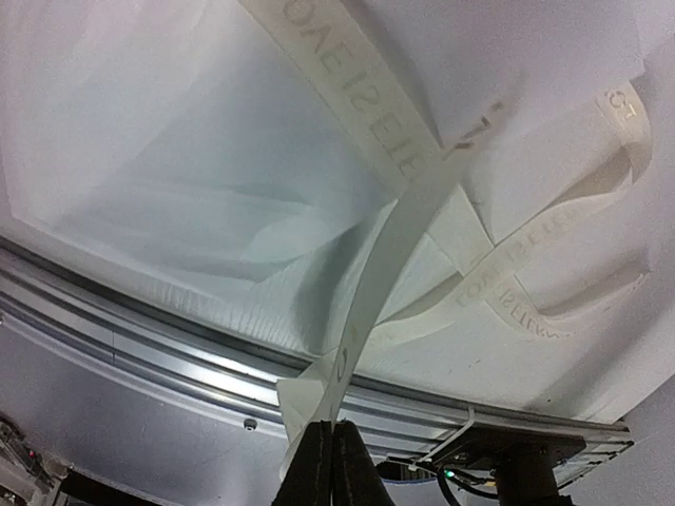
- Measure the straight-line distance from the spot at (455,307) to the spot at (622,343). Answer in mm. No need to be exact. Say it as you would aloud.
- One hundred eighty millimetres.
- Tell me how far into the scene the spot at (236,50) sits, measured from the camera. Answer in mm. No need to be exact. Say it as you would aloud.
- One hundred millimetres.
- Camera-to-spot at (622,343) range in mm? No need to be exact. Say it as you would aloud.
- Two hundred thirty-three millimetres.
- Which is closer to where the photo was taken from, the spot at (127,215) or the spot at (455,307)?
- The spot at (127,215).
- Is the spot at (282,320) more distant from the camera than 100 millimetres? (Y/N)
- Y.
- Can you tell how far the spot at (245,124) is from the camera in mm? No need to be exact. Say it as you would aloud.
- One hundred fifteen millimetres.
